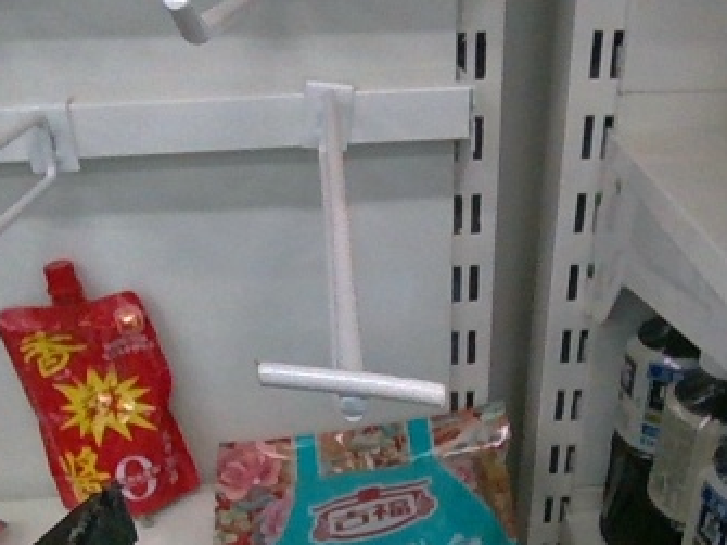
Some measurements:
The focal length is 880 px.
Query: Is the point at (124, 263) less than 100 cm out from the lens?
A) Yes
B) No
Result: A
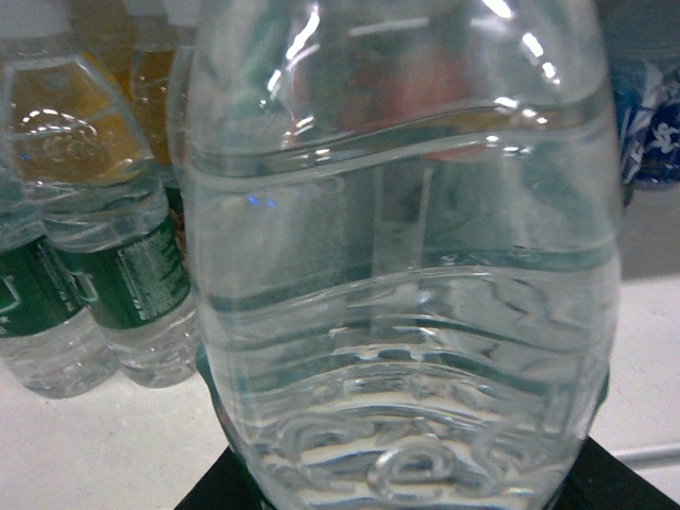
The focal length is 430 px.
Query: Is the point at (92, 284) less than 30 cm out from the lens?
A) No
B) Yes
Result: B
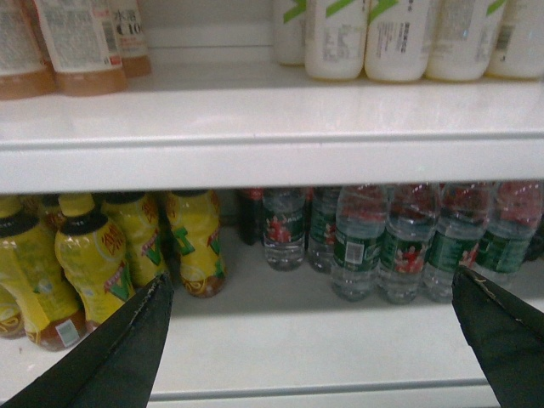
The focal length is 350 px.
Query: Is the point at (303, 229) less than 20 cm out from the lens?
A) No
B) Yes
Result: A
